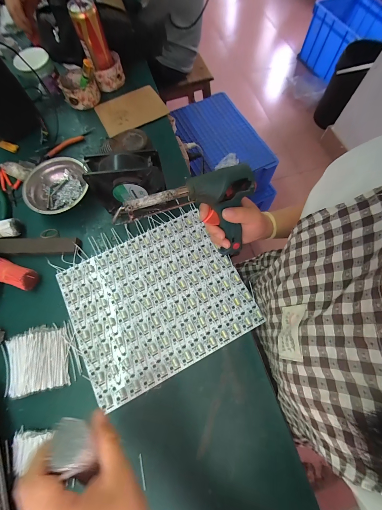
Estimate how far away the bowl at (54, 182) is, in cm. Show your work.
Edges: (22, 186), (88, 186)
Actual size ~ 13.4 cm
Size in pixels = 88 - 22 = 66 px
Focal length ~ 220 px
Distance from the camera = focal length * actual size / size in pixels = 220 * 13.4 / 66 = 44.7 cm
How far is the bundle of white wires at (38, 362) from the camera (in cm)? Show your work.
Edges: (37, 327), (37, 392)
Actual size ~ 10.1 cm
Size in pixels = 392 - 327 = 65 px
Distance from the camera = focal length * actual size / size in pixels = 220 * 10.1 / 65 = 34.2 cm
